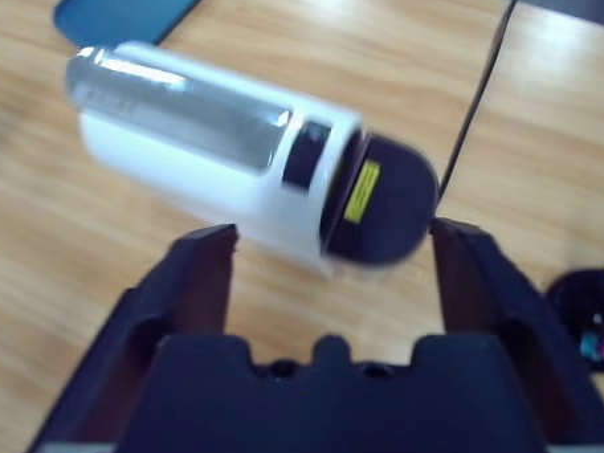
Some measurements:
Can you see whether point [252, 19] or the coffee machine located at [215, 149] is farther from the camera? Point [252, 19].
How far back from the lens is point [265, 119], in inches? 10.6 in.
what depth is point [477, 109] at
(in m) 0.478 m.
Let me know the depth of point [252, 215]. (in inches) 11.3 in.
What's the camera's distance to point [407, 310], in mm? 433 mm.
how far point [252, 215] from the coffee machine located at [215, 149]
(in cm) 5.2 cm.
